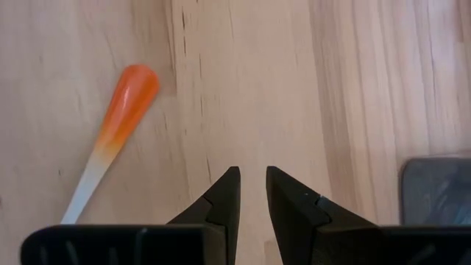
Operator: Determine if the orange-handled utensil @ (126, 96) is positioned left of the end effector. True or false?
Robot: true
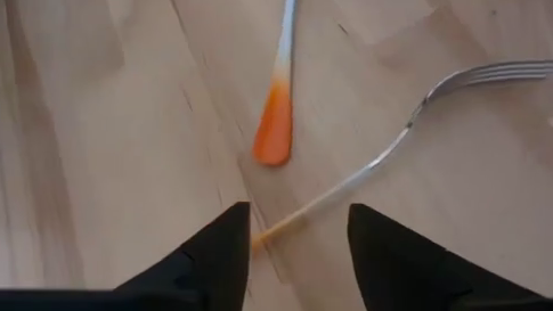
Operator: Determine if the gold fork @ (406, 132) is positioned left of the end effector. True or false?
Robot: false
